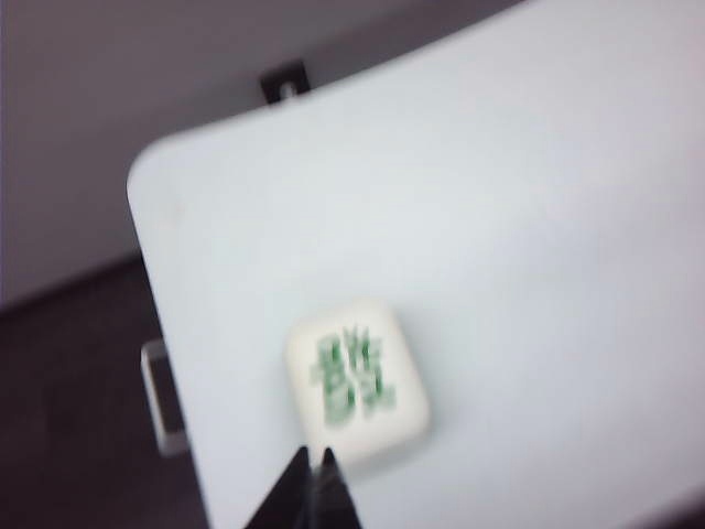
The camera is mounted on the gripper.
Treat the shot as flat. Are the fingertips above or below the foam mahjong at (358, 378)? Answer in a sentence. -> In the shot, the fingertips are below the foam mahjong at (358, 378).
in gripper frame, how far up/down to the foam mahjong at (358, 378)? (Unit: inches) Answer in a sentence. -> The gripper should go 5.8 in down.
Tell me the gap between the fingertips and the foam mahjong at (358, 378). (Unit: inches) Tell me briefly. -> Something like 9.4 in.
